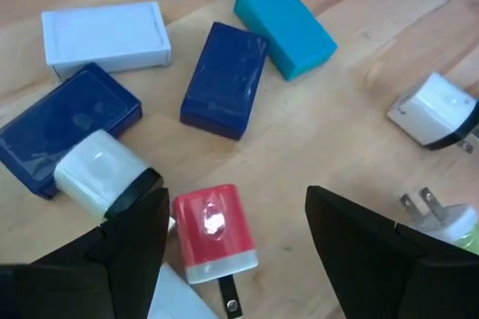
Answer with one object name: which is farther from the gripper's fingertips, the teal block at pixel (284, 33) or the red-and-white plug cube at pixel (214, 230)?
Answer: the teal block
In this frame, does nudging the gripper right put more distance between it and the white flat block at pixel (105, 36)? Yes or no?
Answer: yes
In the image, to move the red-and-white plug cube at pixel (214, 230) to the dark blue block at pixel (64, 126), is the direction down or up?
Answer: up
